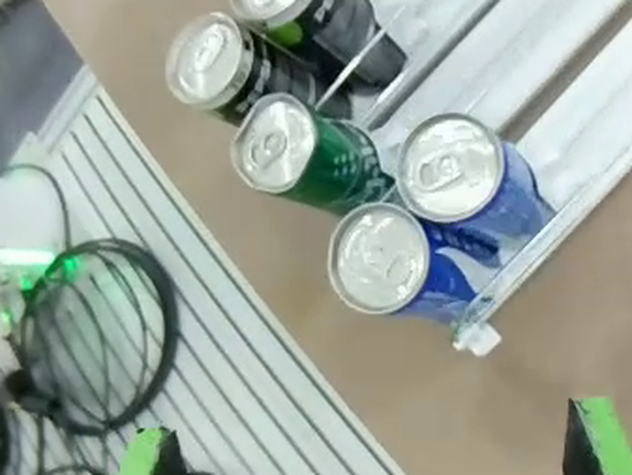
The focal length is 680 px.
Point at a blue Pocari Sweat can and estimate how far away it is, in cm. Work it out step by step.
Pixel: (466, 181)
Opposite edges: (453, 228), (498, 138)
Apparent size = √((498 − 453)² + (228 − 138)²) = 101 px
Actual size ≈ 4.5 cm
Depth = focal length × actual size / apparent size = 680 × 4.5 / 101 = 30.3 cm
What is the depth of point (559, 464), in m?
0.407
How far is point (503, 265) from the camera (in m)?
0.421
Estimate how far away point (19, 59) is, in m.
2.045
